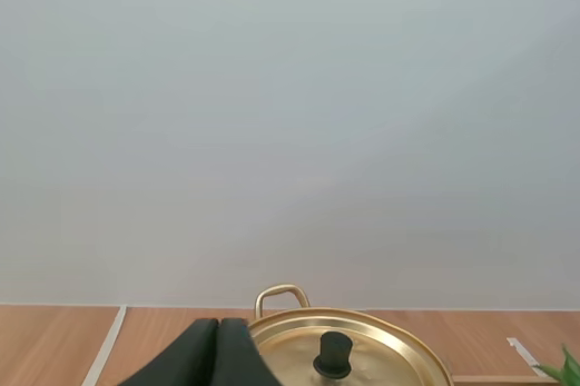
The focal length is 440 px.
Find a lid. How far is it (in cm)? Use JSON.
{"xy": [354, 368], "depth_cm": 31.9}
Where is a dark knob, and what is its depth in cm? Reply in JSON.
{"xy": [332, 364], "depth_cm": 30.7}
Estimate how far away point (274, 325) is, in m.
0.371
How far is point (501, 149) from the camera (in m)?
0.462
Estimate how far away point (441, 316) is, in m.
0.525
